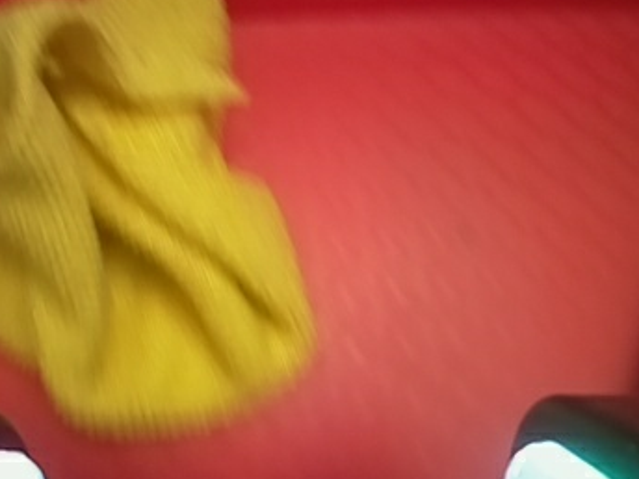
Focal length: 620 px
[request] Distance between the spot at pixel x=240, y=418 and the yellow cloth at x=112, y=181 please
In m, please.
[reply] 0.057 m
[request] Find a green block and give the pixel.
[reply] not in the image
